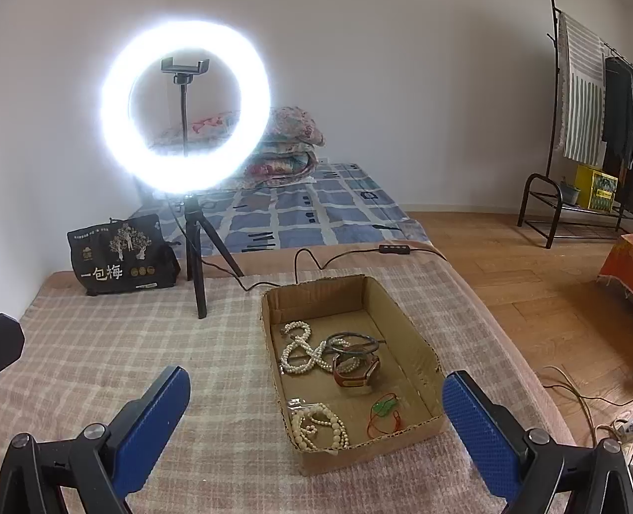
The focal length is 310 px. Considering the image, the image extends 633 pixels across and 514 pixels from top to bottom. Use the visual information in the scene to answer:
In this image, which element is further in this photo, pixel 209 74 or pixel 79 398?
pixel 209 74

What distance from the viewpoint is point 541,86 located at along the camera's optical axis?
56.31 inches

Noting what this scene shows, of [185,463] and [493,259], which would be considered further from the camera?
[493,259]

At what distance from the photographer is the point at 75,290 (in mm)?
552

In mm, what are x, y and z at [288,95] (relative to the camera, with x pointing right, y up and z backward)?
(-147, 873, -1478)

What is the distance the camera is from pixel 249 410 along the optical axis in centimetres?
32.2

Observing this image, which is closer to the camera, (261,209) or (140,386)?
(140,386)

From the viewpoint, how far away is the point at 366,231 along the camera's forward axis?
0.810m

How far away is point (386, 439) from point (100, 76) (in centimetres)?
126.5

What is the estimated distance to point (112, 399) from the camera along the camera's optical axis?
31.9 centimetres

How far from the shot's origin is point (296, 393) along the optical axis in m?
0.344

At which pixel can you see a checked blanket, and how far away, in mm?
[122, 356], 390 mm

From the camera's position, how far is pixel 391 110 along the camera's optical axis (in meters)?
1.555

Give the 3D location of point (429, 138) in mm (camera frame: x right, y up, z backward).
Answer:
(668, 714, -1640)

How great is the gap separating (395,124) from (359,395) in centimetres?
161.1

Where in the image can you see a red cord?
[383,408]

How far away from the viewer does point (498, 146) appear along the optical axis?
1660 mm

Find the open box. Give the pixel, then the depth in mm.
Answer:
(416, 346), 349 mm

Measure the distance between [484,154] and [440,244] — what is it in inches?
31.42

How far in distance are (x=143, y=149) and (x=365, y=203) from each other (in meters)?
0.760
